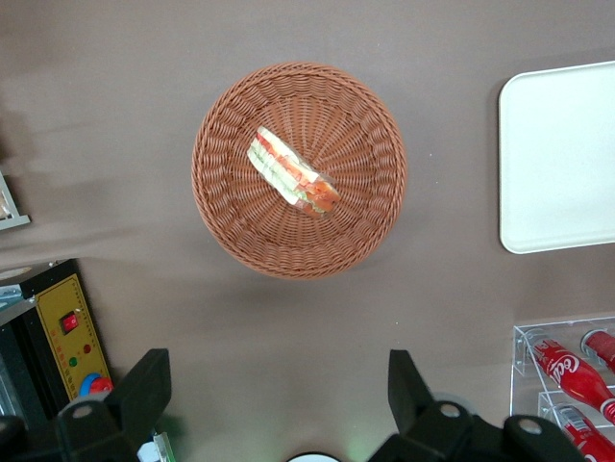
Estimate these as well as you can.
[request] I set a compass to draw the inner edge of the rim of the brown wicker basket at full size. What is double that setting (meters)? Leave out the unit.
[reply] 0.275
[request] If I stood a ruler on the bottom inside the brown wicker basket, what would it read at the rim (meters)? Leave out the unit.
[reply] 0.043
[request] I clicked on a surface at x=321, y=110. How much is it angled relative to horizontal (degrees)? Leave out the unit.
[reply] 3
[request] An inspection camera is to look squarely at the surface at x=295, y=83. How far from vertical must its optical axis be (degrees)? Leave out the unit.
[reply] 62
